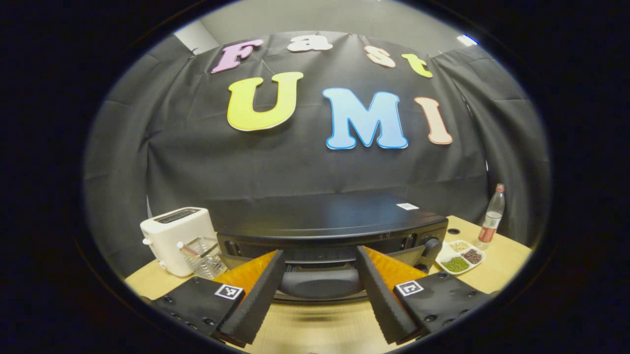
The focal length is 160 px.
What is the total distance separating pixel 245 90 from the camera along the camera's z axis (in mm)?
571

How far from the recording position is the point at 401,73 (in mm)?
610

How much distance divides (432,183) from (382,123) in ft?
1.28

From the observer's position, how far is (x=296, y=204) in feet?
1.18

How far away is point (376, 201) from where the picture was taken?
33.6 cm

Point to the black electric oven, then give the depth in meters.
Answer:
[325, 219], 0.247 meters

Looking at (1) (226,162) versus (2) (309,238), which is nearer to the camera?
(2) (309,238)

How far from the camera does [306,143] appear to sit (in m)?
0.59

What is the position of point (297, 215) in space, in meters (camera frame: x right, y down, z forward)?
(-0.032, 0.074, 0.275)

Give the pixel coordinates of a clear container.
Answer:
[204, 258]

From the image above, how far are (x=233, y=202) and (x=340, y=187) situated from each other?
442 millimetres

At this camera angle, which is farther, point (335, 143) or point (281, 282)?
point (335, 143)

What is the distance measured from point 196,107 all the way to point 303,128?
0.59m

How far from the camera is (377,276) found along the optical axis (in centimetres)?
8.4

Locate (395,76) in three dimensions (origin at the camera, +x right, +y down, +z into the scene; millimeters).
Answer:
(446, -647, 606)

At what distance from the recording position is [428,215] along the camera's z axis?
203mm

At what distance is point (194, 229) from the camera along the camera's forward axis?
330 millimetres

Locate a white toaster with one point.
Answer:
[174,238]

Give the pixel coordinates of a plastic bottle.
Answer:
[492, 221]

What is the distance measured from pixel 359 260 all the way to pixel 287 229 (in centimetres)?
11.3

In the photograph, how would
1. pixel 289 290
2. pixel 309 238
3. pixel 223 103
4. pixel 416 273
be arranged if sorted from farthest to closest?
1. pixel 223 103
2. pixel 309 238
3. pixel 289 290
4. pixel 416 273
